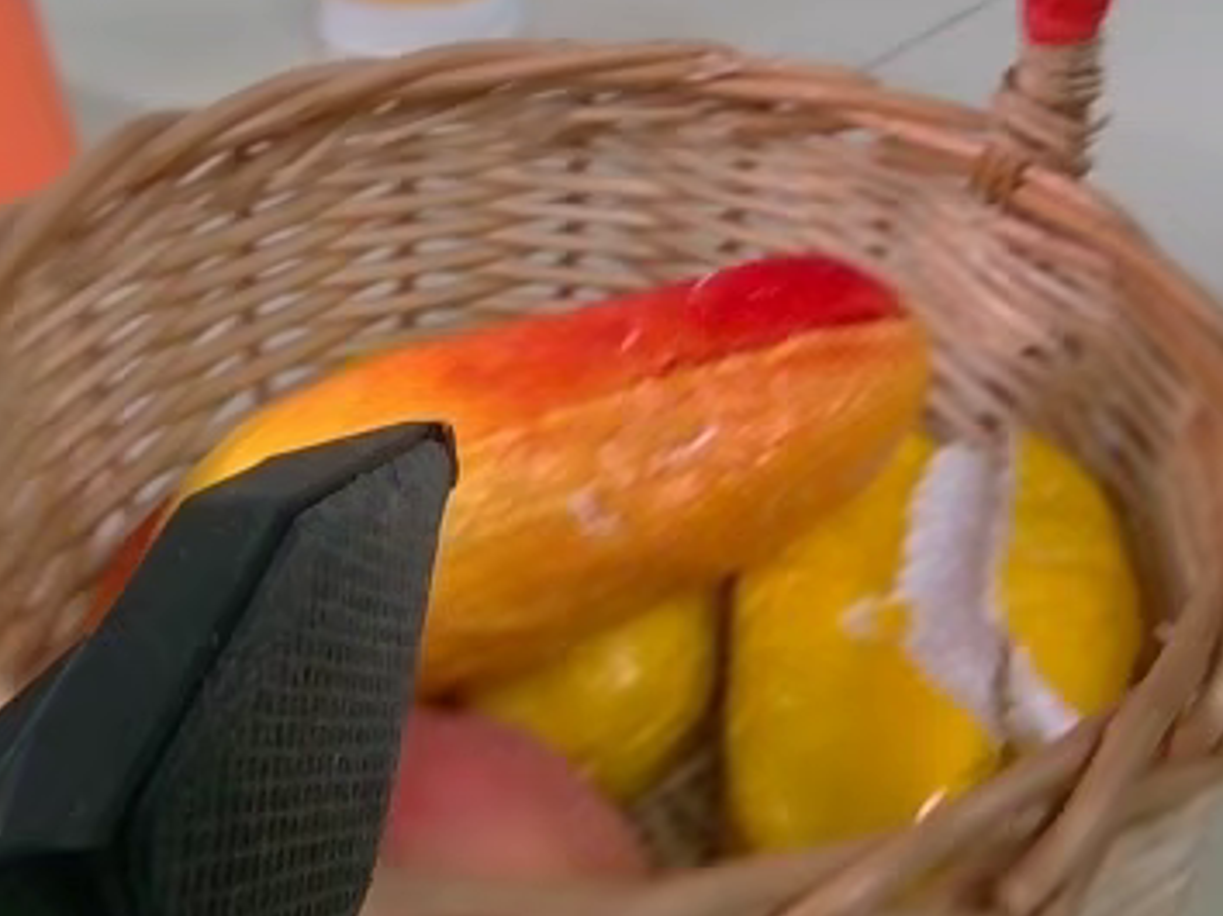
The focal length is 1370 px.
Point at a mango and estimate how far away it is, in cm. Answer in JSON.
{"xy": [547, 454], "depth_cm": 19.9}
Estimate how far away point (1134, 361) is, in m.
0.228
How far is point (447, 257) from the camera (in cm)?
27.6
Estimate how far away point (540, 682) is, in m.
0.210
